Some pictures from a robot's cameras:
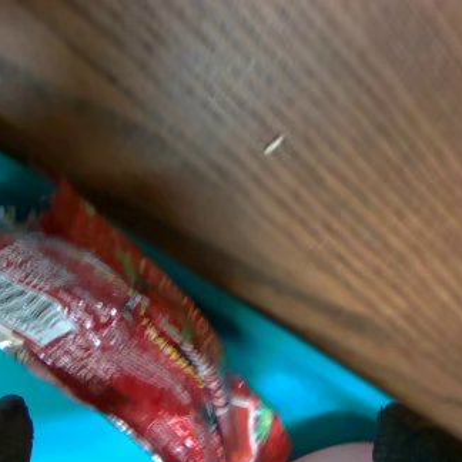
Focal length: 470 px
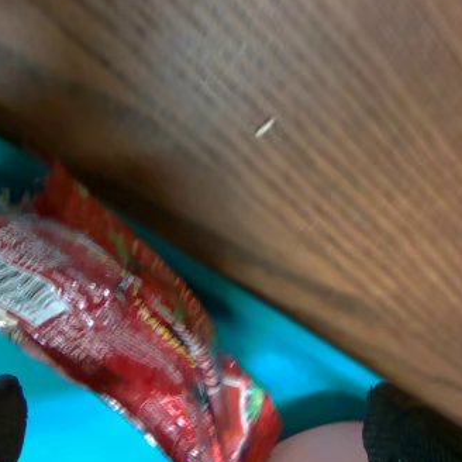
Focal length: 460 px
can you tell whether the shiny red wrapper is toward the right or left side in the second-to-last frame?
left
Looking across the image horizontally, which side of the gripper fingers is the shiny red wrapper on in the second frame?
left
